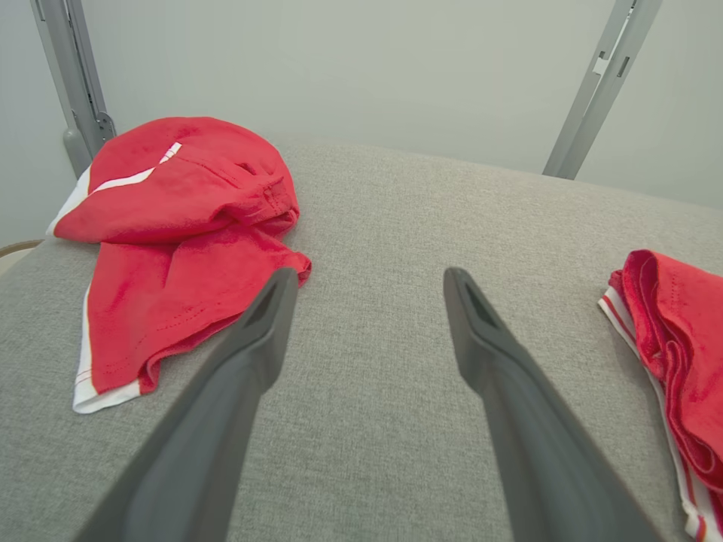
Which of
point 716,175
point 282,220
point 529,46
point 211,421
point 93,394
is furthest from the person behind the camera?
point 716,175

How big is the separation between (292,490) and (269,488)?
1.1 centimetres

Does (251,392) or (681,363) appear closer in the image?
(251,392)

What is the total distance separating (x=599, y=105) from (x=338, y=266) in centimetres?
70.9

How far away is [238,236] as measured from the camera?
241 mm

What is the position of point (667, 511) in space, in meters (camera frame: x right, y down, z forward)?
(0.152, 0.120, 0.179)

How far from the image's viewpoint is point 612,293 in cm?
26.5

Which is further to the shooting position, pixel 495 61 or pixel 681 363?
pixel 495 61

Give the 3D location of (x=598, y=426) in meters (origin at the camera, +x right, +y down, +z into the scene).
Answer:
(0.131, 0.086, 0.204)

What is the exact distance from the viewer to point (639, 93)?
668mm

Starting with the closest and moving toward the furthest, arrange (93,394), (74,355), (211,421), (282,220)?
(211,421) < (93,394) < (74,355) < (282,220)

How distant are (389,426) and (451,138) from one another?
2.257ft

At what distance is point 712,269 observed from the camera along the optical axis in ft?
1.080

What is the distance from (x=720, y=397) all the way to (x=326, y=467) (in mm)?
227

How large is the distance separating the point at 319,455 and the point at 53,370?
0.494 ft

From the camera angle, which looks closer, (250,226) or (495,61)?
(250,226)

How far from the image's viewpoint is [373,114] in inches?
29.04

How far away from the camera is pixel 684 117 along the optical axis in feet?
2.243

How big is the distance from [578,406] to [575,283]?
0.109 m

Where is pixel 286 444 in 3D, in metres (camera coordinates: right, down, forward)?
(-0.037, 0.085, 0.181)

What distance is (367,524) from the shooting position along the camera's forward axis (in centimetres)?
16.5

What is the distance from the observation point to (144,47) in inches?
27.12

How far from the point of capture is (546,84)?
67.5 centimetres
